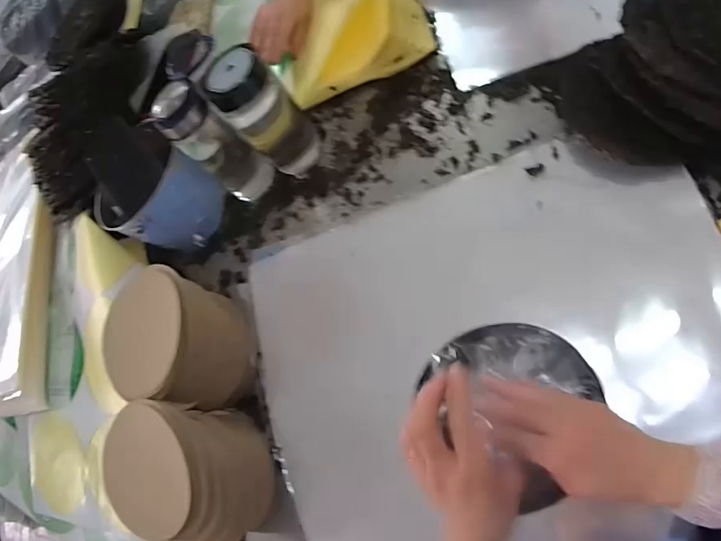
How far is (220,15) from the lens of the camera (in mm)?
808

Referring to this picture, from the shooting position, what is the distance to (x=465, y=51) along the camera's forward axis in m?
1.221

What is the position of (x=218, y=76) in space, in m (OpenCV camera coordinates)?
(-0.170, -0.205, 0.511)

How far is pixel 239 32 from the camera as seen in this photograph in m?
0.715

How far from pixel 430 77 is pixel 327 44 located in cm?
15.8

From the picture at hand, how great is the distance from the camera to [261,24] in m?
0.683

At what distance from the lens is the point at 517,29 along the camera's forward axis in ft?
3.627

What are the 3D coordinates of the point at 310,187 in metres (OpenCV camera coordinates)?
(-0.067, -0.105, 0.639)

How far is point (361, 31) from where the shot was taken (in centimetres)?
61.7

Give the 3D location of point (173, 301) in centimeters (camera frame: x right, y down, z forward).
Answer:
(-20.4, 3.5, 50.8)

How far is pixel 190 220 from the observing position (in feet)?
2.138

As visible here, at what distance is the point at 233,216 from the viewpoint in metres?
0.678

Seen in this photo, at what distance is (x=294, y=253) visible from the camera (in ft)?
2.039
